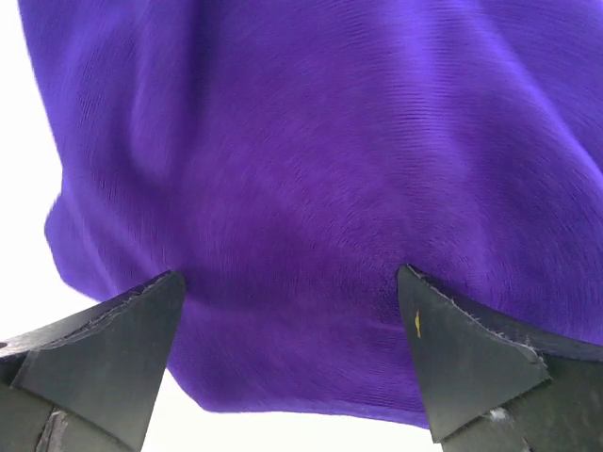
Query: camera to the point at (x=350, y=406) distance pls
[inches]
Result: about 5.9 inches
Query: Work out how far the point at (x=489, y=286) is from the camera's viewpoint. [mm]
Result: about 131 millimeters
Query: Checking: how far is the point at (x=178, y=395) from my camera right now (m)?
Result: about 0.200 meters
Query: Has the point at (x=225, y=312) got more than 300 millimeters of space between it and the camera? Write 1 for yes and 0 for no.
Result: 0
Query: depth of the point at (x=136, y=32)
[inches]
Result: about 5.3 inches
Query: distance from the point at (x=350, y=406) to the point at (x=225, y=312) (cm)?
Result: about 6.4 centimeters
